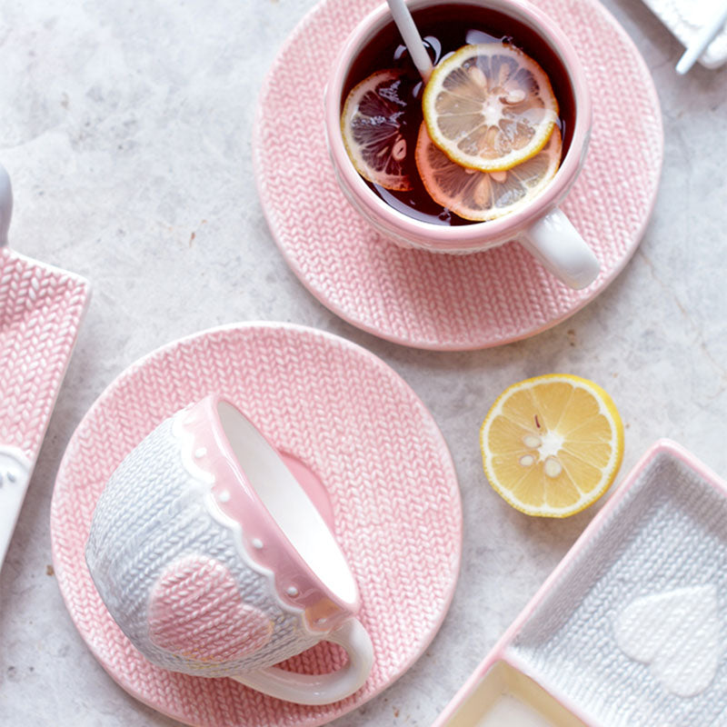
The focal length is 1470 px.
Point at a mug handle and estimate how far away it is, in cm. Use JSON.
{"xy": [319, 682], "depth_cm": 58.2}
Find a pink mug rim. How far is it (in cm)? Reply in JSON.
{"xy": [268, 526], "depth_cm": 51.3}
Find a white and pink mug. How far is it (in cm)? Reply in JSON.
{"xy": [224, 559], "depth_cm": 51.6}
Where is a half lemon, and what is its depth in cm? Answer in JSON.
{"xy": [552, 444], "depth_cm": 59.4}
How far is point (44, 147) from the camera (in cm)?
62.7
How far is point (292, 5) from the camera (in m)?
0.624
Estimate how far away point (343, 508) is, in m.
0.600
